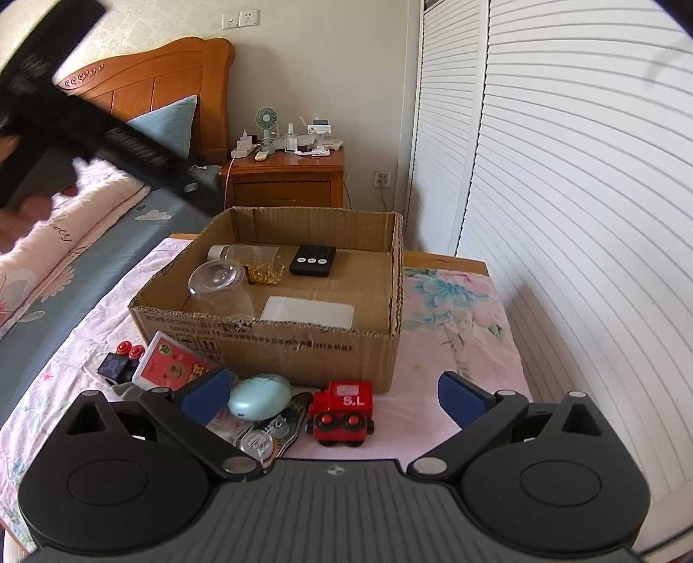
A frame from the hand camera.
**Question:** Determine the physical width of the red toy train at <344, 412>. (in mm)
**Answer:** Maybe 50 mm.

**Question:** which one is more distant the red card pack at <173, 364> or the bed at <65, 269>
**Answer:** The bed is further away.

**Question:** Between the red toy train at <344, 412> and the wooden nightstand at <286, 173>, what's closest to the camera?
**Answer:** The red toy train is closest.

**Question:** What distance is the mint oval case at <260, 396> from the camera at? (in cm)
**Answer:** Maybe 24.4 cm.

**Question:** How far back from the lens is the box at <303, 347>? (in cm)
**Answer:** Looks like 25.3 cm.

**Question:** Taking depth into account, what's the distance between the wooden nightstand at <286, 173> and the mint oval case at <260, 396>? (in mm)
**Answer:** 1030 mm or so.

